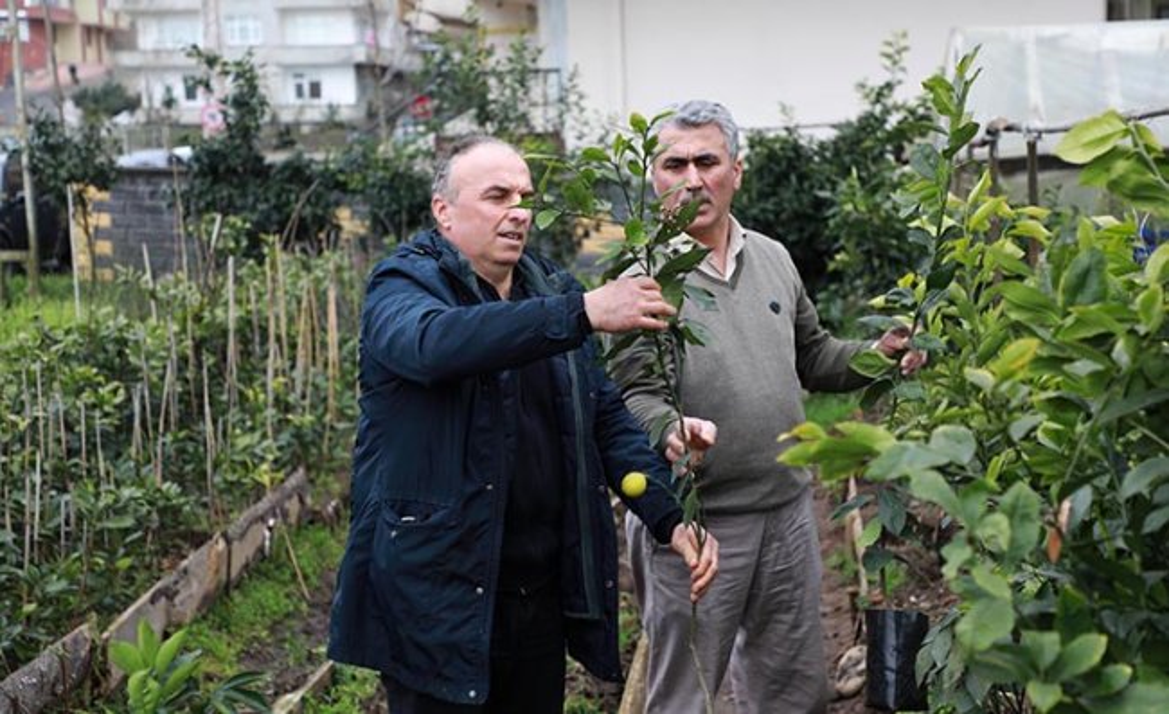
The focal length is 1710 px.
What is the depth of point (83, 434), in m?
6.36
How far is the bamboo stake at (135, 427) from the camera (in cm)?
678.1
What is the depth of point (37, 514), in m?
5.71
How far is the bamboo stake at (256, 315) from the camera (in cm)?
832.8
